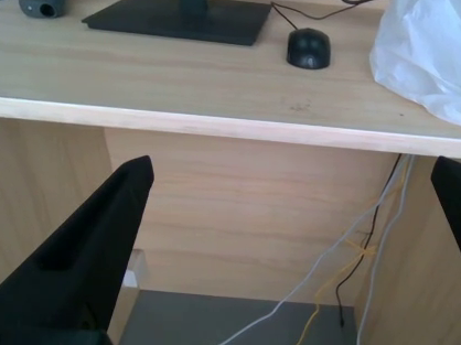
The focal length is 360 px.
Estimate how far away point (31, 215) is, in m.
0.61
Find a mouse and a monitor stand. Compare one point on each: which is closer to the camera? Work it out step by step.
Mouse: at (309, 42), depth: about 39.6 cm
Monitor stand: at (184, 15), depth: about 48.7 cm
Comparison: 39.6 < 48.7
Closer to the camera: mouse
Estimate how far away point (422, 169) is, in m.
0.73
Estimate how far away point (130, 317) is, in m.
1.08
